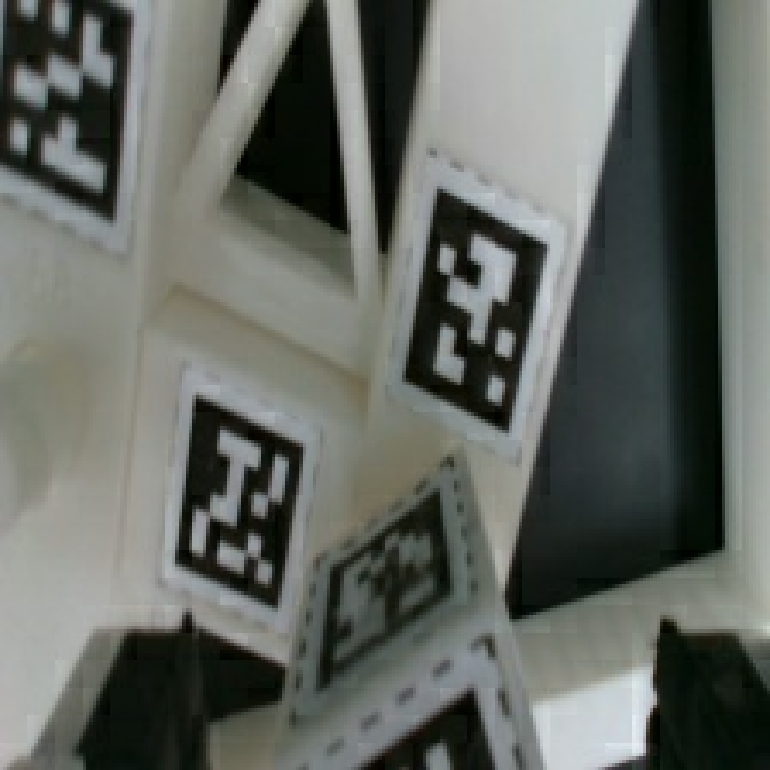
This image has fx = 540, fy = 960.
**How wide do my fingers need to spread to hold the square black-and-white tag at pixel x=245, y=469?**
Approximately 0.024 meters.

